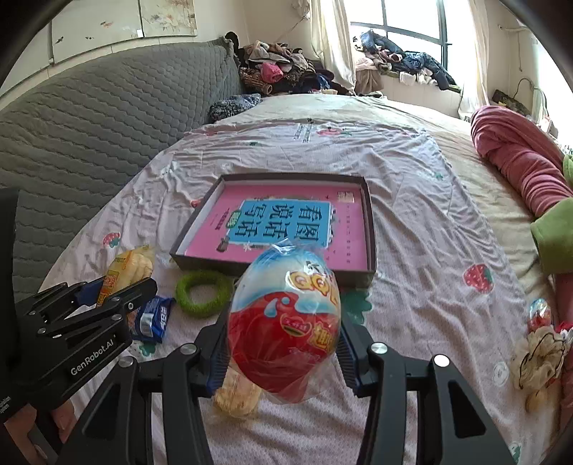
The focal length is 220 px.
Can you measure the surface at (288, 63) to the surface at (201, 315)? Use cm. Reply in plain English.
Roughly 194.4 centimetres in a straight line.

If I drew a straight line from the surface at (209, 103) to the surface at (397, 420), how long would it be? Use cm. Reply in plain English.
I'd say 139.5 centimetres.

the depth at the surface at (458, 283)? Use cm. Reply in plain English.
Looks like 24.6 centimetres.

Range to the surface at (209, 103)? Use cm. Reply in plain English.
I'd estimate 100.7 centimetres.

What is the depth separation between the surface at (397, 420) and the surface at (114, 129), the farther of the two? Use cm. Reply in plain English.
By about 49.1 centimetres.

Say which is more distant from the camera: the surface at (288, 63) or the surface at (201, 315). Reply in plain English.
That's the surface at (288, 63).

